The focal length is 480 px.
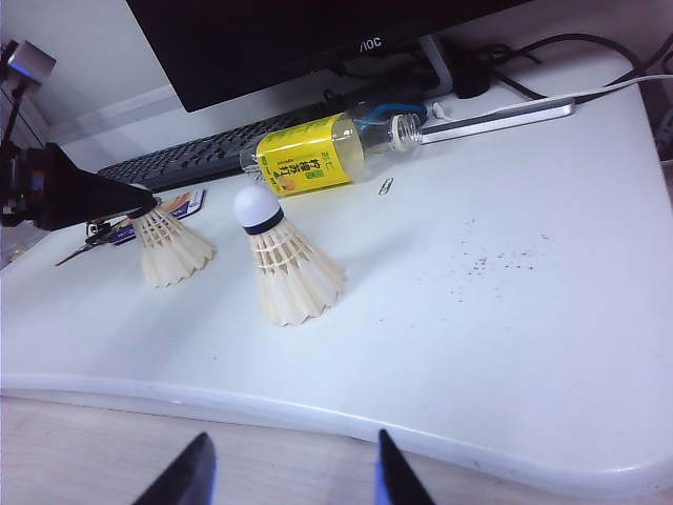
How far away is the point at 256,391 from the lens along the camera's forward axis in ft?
0.871

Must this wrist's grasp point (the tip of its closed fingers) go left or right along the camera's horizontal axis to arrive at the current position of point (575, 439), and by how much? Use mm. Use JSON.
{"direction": "right", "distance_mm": 96}

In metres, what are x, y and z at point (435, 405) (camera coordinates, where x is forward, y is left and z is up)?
(0.215, -0.042, -0.069)

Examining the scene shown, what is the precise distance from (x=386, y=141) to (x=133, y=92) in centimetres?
51.0

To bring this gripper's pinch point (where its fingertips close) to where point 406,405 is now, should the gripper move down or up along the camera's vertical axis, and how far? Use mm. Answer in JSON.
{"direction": "down", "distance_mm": 34}

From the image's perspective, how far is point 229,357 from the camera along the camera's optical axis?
0.983ft

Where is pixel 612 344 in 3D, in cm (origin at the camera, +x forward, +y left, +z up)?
(20.7, -11.6, -4.0)

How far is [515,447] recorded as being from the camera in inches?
7.35

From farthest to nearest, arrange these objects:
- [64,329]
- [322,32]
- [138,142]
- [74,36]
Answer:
[138,142] → [74,36] → [322,32] → [64,329]

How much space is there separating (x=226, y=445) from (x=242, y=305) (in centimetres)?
9.3

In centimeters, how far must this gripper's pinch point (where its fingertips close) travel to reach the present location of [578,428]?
13.5

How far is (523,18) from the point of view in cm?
50.5

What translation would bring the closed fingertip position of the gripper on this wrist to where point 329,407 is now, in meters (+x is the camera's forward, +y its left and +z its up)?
(0.141, -0.003, -0.040)

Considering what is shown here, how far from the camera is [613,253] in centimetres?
25.0

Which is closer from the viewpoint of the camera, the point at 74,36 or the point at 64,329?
the point at 64,329

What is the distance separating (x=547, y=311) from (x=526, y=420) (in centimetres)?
6.2

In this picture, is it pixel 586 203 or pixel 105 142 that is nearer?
pixel 586 203

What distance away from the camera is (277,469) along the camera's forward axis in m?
0.275

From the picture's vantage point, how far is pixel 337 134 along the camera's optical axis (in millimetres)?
417

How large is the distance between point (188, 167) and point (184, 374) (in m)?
0.370

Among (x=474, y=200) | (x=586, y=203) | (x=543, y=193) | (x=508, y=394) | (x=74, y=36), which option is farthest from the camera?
(x=74, y=36)

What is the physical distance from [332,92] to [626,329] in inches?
18.18

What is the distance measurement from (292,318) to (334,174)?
7.10 inches

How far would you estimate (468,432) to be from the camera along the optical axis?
199 millimetres

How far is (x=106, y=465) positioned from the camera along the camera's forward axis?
0.314 meters

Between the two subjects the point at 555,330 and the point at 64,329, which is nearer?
the point at 555,330

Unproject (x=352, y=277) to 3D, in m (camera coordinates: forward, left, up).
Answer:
(0.321, -0.007, -0.018)
